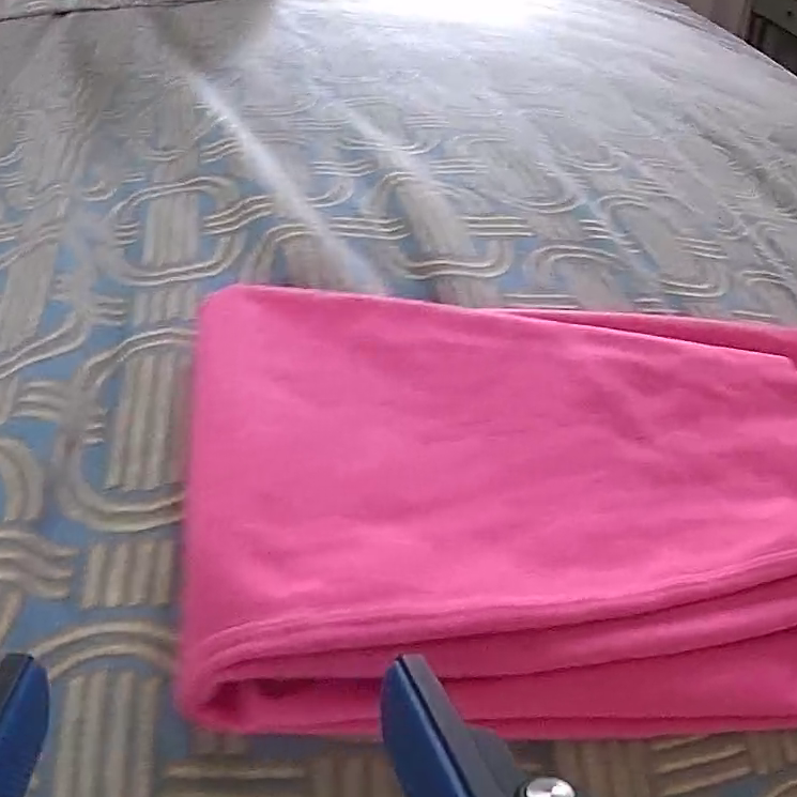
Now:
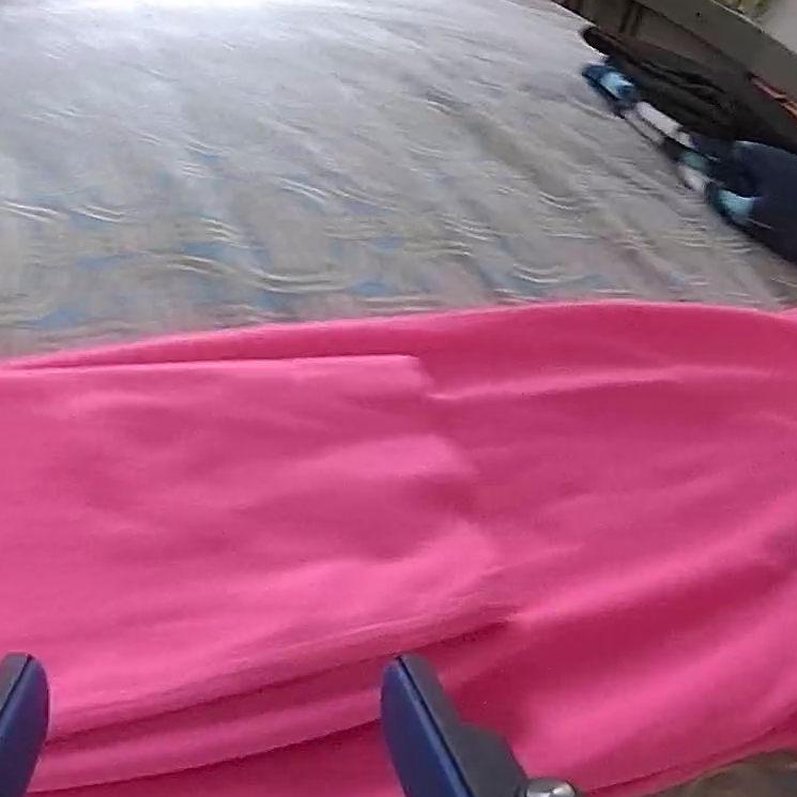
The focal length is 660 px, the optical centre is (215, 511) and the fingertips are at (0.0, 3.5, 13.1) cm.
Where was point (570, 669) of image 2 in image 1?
out of view
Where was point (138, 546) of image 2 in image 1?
[659, 471]
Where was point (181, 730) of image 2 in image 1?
[720, 611]
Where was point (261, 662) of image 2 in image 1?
[767, 563]
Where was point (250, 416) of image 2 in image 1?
[704, 383]
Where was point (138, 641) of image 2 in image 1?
[681, 542]
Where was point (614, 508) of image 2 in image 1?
out of view
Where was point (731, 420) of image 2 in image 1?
out of view
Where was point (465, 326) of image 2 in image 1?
out of view
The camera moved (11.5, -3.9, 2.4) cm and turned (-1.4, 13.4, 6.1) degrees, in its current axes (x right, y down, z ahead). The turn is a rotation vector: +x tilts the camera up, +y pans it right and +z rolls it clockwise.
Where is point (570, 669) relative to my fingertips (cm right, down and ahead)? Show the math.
In image 1: out of view, so can't triangulate
Depth by eye ~ 15.8 cm
Right of the camera ~ 9.7 cm
Down from the camera ~ 4.3 cm
From the fingertips = (right, down, depth) - fingertips = (9.7, 4.3, 15.8) - (0.0, 3.5, 13.1) = (9.7, 0.8, 2.7) cm
If I closed now, would that point be between the fingertips? no
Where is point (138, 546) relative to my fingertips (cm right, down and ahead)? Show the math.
In image 1: (659, 471)
Lens distortion: too large to triangulate
Depth by eye ~ 17.6 cm
Right of the camera = (x - centre x) * depth / focal length = (138 - 215) * 17.6 / 660 = -2.1 cm
Down from the camera = (y - centre y) * depth / focal length = (546 - 511) * 17.6 / 660 = 0.9 cm
From the fingertips = (right, down, depth) - fingertips = (-2.1, 0.9, 17.6) - (0.0, 3.5, 13.1) = (-2.1, -2.6, 4.5) cm
If I closed now, would that point be between the fingertips? no
